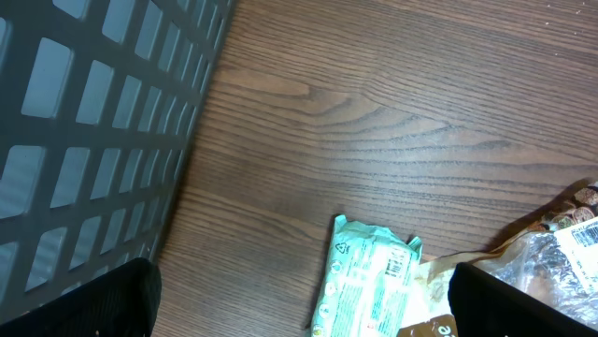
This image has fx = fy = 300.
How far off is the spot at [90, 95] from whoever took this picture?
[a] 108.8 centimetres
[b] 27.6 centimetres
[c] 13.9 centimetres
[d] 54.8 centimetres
[c] 13.9 centimetres

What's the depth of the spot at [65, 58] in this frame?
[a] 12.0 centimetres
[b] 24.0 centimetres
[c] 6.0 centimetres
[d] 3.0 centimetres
[a] 12.0 centimetres

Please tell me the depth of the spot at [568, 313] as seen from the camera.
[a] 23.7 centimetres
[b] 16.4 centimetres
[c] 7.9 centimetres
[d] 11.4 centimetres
[a] 23.7 centimetres

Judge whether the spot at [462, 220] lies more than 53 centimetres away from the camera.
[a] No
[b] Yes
[a] No

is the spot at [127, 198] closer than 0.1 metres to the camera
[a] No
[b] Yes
[a] No

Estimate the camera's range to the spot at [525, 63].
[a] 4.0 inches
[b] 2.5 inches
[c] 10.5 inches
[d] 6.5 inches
[c] 10.5 inches

